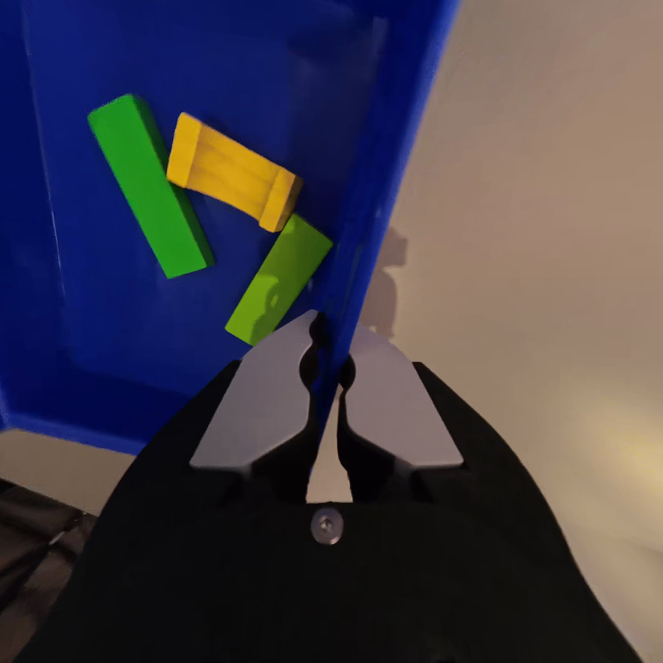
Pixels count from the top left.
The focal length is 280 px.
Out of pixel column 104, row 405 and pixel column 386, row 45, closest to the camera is pixel column 386, row 45.
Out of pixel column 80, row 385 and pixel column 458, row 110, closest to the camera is pixel column 458, row 110.
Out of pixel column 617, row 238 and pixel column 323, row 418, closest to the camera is pixel column 323, row 418.
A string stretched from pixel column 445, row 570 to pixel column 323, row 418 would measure 8 centimeters.
